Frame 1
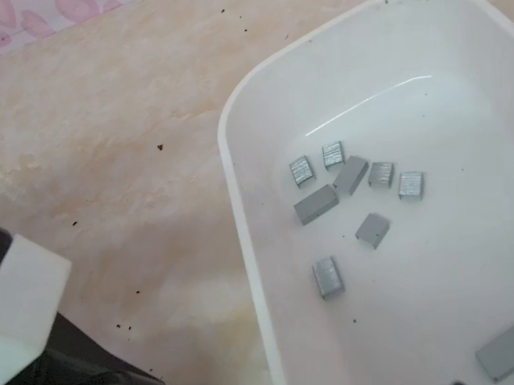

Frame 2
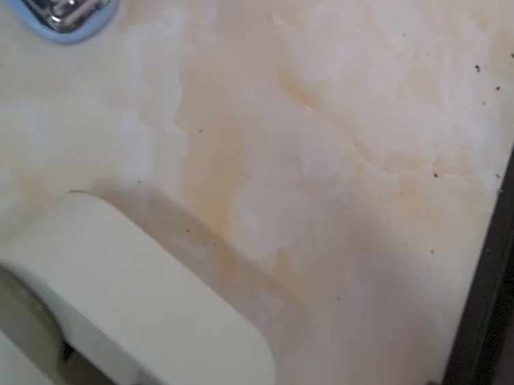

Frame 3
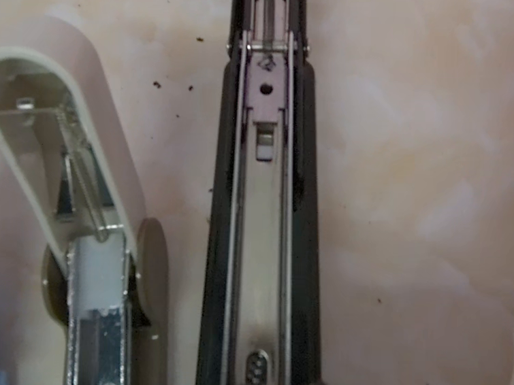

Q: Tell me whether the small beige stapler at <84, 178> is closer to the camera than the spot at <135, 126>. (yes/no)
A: yes
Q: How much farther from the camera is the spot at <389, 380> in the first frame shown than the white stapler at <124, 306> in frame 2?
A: 4.9 in
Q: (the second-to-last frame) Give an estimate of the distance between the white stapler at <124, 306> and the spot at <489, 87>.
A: roughly 6.5 in
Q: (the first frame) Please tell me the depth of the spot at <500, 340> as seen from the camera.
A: roughly 8.1 in
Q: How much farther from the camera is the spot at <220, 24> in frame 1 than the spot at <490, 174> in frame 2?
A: 11.0 in
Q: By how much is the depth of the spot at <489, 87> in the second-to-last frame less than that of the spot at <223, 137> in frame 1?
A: 3.1 in
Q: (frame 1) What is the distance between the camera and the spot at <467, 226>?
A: roughly 9.4 in
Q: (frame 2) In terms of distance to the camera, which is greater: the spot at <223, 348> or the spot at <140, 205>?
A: the spot at <140, 205>
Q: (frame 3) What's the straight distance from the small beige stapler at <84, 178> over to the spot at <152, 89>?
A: roughly 2.4 in
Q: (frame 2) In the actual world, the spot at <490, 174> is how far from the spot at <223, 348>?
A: roughly 5.2 in
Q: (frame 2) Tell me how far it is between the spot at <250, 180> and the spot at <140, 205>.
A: roughly 1.4 in
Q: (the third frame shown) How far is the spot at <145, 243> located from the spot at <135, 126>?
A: roughly 2.0 in
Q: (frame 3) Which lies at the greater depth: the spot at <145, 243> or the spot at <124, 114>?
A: the spot at <124, 114>
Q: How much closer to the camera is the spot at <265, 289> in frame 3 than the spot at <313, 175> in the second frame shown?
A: 1.5 in
